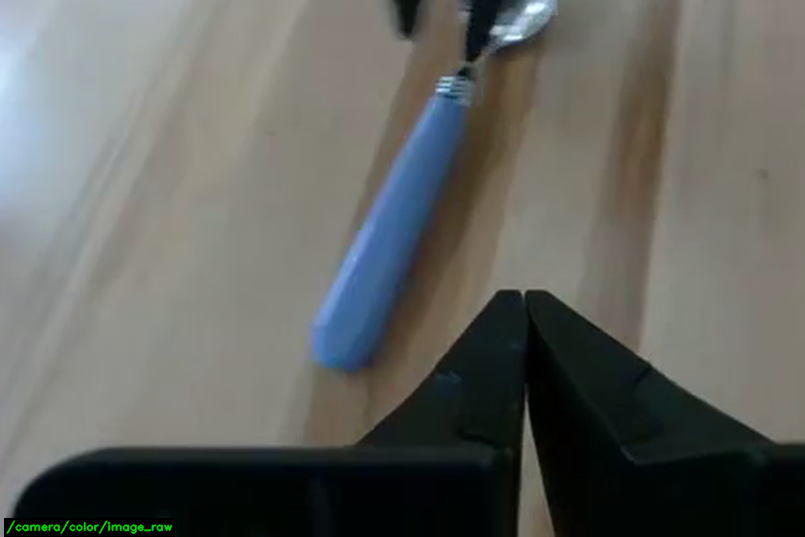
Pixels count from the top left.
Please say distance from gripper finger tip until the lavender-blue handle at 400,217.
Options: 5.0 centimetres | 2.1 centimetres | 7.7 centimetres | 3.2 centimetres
7.7 centimetres
